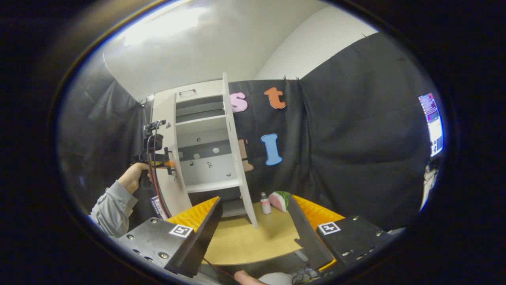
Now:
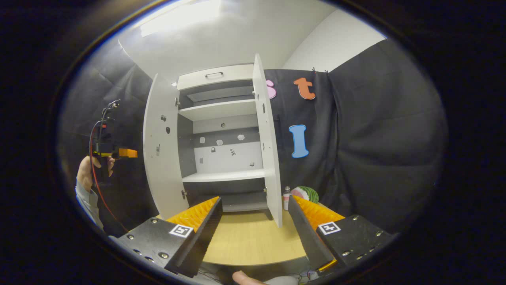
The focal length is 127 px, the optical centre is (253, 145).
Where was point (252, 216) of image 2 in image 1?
[234, 221]
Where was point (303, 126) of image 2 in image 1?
[274, 135]
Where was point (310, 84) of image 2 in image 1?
[280, 94]
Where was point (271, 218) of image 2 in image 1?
[250, 222]
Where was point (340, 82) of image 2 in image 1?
[310, 88]
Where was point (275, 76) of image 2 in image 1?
[247, 87]
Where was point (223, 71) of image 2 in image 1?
[195, 88]
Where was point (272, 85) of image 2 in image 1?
[243, 97]
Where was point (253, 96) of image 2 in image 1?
[223, 112]
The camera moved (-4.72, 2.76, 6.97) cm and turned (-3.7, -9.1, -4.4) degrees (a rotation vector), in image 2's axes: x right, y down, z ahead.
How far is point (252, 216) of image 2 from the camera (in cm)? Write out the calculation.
Same point in image 1: (234, 221)
Lens distortion: too large to triangulate
Estimated depth: about 75.9 cm
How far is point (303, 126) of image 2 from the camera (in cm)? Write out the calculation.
Same point in image 1: (274, 135)
Lens distortion: small
Without the rotation = (274, 135) rotated by (3.7, 9.1, 4.4) degrees = (297, 129)
Shift in x = 297 - 303 = -6 px, too small to triangulate
Estimated depth: about 103.7 cm
